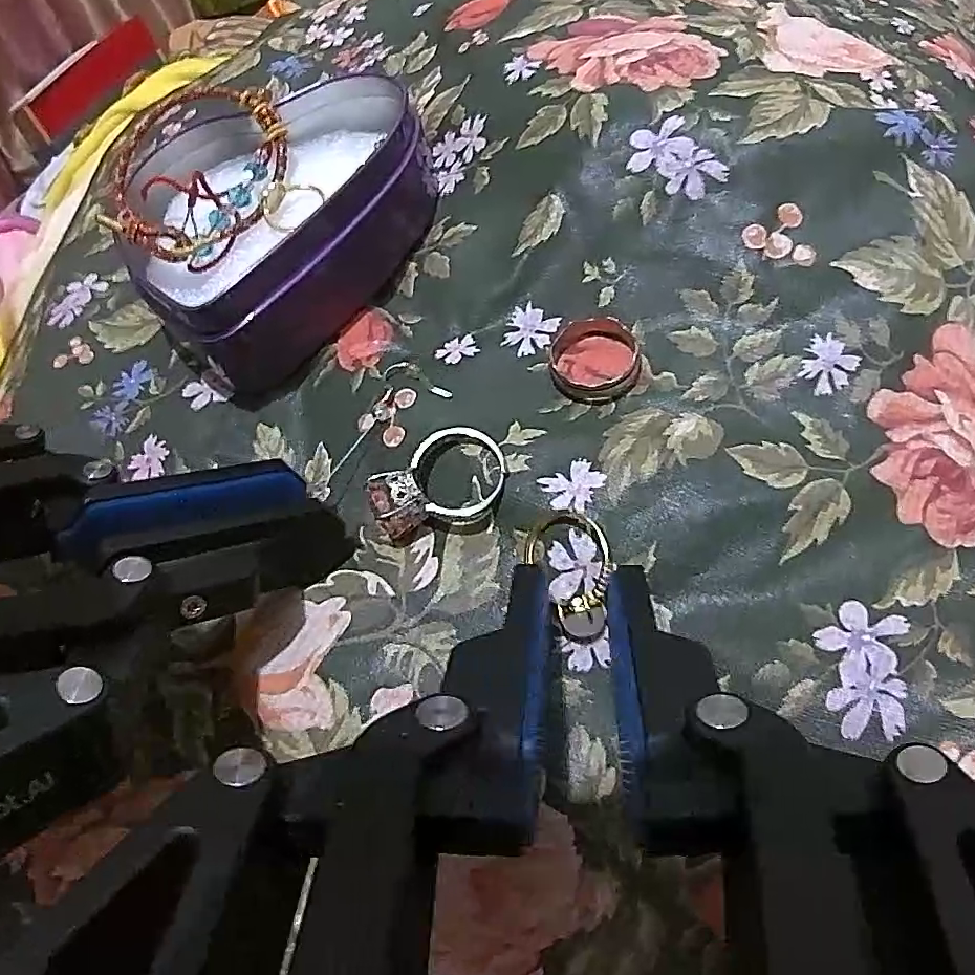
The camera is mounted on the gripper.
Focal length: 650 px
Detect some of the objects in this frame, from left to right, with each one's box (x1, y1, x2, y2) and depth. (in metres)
1. red box: [12, 17, 158, 143], 0.738 m
2. beaded bracelet: [99, 84, 289, 273], 0.155 m
3. purple heart-shaped tin: [117, 74, 436, 397], 0.151 m
4. silver ring: [366, 427, 507, 543], 0.137 m

